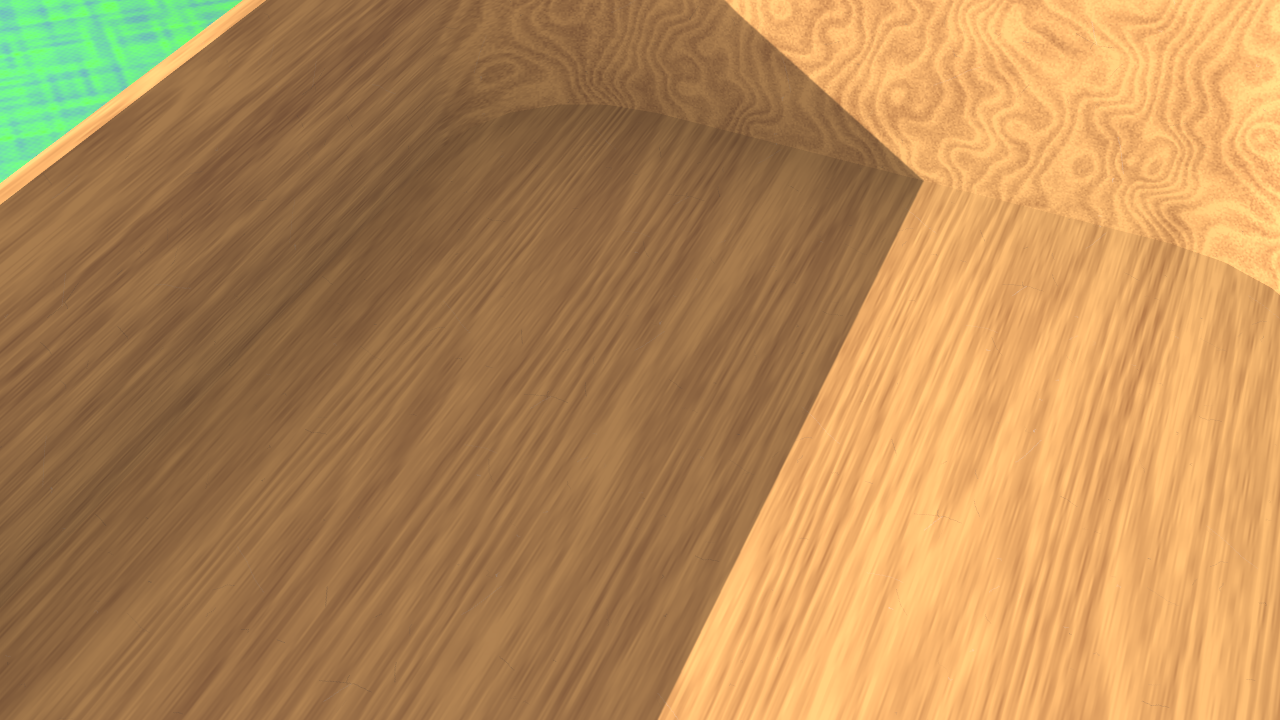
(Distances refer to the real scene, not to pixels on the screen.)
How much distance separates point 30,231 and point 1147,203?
8.24 inches

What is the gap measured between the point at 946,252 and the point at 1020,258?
0.047 ft

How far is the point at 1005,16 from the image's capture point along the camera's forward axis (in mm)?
313

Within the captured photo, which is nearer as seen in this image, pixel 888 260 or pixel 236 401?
pixel 236 401

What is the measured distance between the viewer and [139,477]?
260 millimetres

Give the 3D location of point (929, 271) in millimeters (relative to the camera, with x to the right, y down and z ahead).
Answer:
(55, -17, 316)

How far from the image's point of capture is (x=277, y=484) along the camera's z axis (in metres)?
0.26

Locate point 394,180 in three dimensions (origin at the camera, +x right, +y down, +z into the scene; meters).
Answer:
(-0.048, -0.035, 0.323)

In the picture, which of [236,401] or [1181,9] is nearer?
[236,401]

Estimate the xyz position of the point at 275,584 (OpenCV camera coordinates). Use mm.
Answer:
(-54, 33, 244)

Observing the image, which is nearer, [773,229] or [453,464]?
[453,464]

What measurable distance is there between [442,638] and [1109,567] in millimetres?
103

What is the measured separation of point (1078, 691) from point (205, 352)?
14.7 centimetres

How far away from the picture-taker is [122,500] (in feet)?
0.84

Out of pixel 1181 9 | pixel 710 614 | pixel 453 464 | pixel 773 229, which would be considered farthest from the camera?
pixel 773 229

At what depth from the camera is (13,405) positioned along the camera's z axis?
0.23m

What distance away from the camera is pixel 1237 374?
297 millimetres

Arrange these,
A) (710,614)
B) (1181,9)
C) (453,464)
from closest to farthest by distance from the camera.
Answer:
(710,614)
(453,464)
(1181,9)

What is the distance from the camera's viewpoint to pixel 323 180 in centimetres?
29.5

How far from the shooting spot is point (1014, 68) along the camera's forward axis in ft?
1.05

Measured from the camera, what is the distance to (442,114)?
335mm

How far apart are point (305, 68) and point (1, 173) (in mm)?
88

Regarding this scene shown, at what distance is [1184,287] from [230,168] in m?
0.18
